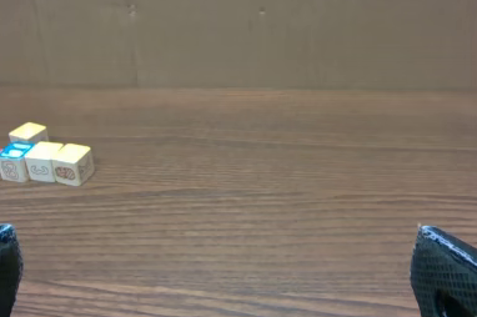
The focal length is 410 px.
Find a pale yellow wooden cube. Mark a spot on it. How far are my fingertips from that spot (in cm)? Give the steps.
Where the fingertips would meet: pixel (212, 248), depth: about 9.5 cm
Pale yellow wooden cube: pixel (74, 165), depth: about 40.8 cm
Ahead = object depth - fingertip depth = 40.8 - 9.5 = 31.3 cm
Right of the fingertips: about -14.1 cm
Down from the fingertips: about 3.2 cm
Total distance = sqrt(ahead^2 + right^2 + down^2) = sqrt(31.3^2 + (-14.1)^2 + 3.2^2) = 34.5 cm
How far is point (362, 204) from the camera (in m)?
0.382
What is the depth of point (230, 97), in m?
0.605
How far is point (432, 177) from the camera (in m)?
0.416
